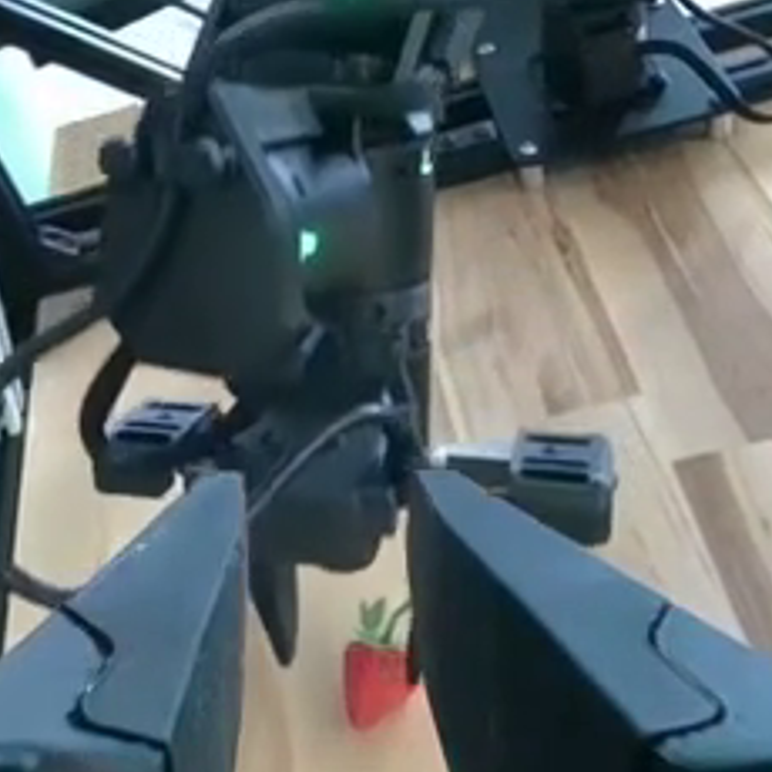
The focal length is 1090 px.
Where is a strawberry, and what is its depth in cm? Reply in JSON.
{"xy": [377, 656], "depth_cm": 42.9}
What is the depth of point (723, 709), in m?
0.060
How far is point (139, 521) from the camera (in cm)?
53.5
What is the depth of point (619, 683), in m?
0.064
